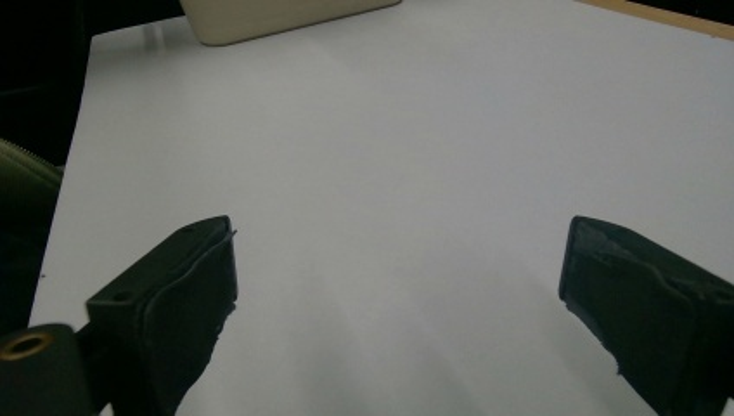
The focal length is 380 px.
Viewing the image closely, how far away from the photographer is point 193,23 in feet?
1.25

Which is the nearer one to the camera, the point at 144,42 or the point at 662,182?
the point at 662,182

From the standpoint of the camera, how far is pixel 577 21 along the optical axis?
365 mm

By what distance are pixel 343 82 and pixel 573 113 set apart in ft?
0.56

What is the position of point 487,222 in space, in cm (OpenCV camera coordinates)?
(5.9, 0.7, 18.3)

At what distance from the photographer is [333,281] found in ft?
0.54

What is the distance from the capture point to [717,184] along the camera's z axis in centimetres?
18.8

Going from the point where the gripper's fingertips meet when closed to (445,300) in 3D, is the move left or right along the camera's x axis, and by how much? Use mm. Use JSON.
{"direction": "right", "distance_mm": 24}

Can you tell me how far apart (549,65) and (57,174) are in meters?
0.41

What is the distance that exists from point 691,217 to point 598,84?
138 millimetres

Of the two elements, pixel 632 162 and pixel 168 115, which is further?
pixel 168 115

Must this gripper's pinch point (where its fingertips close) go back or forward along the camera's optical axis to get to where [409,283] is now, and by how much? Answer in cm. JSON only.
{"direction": "forward", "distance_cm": 4.9}

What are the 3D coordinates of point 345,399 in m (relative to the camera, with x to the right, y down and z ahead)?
(-0.007, 0.066, 0.129)

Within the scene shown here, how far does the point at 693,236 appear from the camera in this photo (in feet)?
0.54

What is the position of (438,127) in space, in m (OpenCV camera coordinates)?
(0.047, -0.053, 0.247)

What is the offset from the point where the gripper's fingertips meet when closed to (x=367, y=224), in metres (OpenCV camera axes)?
(-0.008, 0.002, 0.077)

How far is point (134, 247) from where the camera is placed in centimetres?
19.2

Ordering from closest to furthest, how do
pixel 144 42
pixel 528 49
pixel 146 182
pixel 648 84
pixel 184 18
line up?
1. pixel 146 182
2. pixel 648 84
3. pixel 528 49
4. pixel 144 42
5. pixel 184 18

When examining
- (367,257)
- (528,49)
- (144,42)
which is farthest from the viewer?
(144,42)

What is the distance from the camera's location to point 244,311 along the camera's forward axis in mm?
159

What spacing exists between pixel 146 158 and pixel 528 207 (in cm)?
24.0

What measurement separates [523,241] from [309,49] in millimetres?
287

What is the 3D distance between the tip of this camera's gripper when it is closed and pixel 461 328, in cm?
5.8

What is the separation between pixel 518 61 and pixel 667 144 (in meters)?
0.14

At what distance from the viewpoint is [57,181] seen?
0.30 metres

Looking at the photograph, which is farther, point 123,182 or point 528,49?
point 528,49

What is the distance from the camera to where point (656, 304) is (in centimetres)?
6.6
